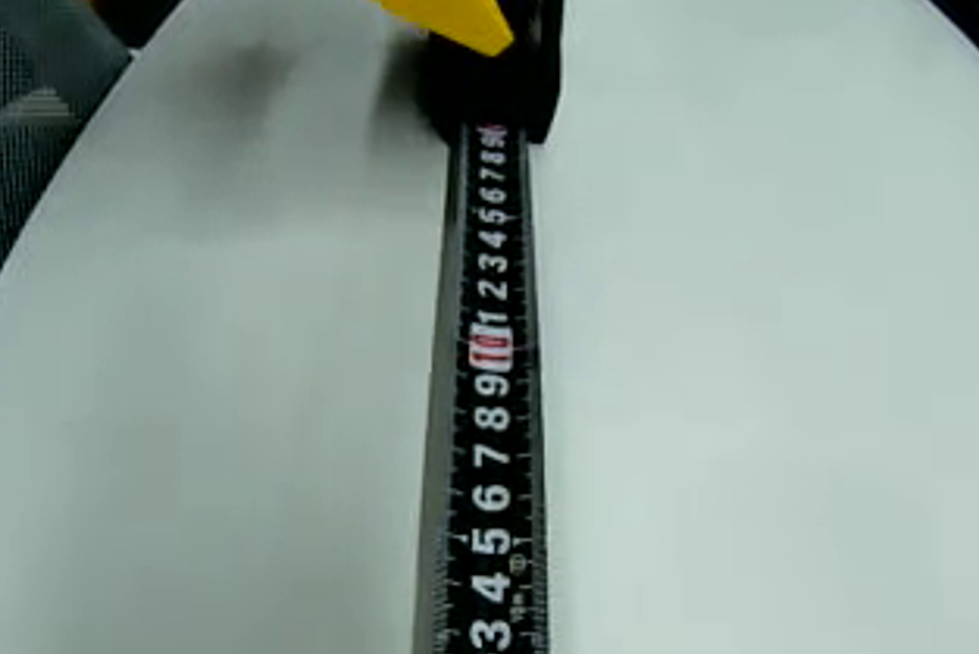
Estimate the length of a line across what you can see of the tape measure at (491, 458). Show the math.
Actual size: about 2.2 cm
Edges: (442, 458), (539, 458)
Size in the image = 539 - 442 = 97 px
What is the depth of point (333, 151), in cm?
23.3
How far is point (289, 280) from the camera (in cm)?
19.7
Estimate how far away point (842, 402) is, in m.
0.169
